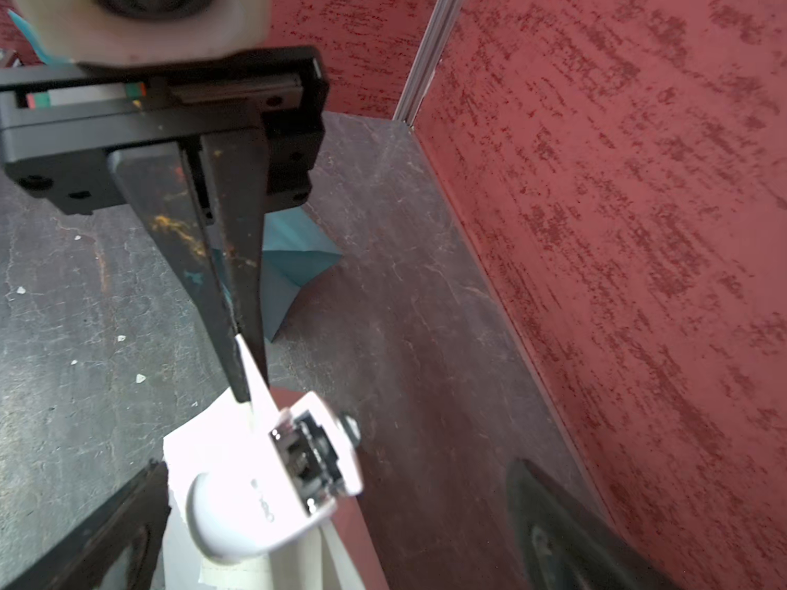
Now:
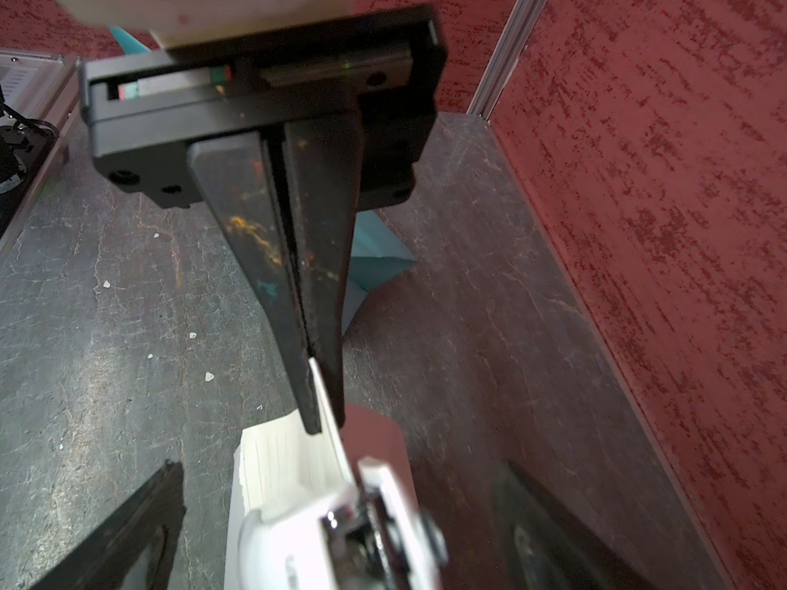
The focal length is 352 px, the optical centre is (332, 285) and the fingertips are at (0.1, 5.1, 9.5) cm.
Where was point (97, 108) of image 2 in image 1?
[4, 115]
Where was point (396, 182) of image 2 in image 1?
[295, 186]
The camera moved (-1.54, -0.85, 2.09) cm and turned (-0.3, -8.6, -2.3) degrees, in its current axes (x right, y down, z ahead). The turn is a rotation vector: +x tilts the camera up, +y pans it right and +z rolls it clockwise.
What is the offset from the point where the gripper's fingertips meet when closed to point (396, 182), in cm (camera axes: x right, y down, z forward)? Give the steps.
In image 1: (295, 186)
Lens distortion: small
Without the rotation = (295, 186) rotated by (0.3, 8.6, 2.3) degrees = (352, 184)
Disparity in x = 352 − 396 = -44 px
Pixels from centre = 352 − 332 = 20 px
Depth = (focal length × move right − pixels from centre × move ahead) ÷ disparity = (352 × (-1.54) − 20 × 2.09) ÷ (-44) = (-542.08 − 41.8) ÷ (-44) = -583.88 ÷ (-44) = 13.3 cm
Right of the camera ≈ 2.4 cm
Down from the camera ≈ -3.6 cm
Offset = (right, down, depth) − fingertips = (2.4, -3.6, 13.3) − (0.1, 5.1, 9.5) = (2.3, -8.7, 3.8) cm
Between the fingers? no
